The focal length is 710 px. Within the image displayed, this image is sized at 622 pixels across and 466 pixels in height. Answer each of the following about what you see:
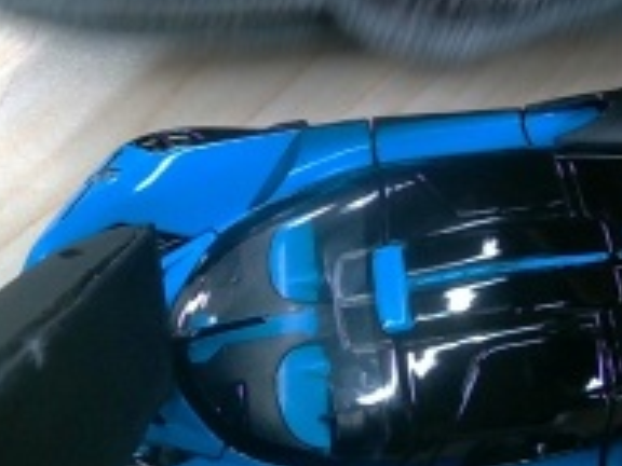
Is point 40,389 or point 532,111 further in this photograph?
point 532,111

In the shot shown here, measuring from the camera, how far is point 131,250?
8.4 cm

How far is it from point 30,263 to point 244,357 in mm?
33

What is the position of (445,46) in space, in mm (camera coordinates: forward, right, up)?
(130, 26, 35)

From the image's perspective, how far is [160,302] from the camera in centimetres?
9.0

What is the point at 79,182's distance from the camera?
0.466ft

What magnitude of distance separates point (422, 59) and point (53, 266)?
0.09 metres

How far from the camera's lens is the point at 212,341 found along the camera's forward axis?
10.1 centimetres

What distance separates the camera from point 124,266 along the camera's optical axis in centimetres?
8.2

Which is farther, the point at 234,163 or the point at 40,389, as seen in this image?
the point at 234,163

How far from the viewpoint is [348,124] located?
11.3 cm

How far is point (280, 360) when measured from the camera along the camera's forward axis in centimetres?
9.9

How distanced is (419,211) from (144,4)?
0.06m

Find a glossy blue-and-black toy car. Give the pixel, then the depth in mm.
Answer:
(500, 338), 87 mm

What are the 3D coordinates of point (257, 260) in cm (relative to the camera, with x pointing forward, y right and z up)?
(10.5, -0.7, -0.4)

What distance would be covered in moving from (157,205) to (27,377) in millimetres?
48

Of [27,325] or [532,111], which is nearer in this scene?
[27,325]

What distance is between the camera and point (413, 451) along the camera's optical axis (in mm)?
90
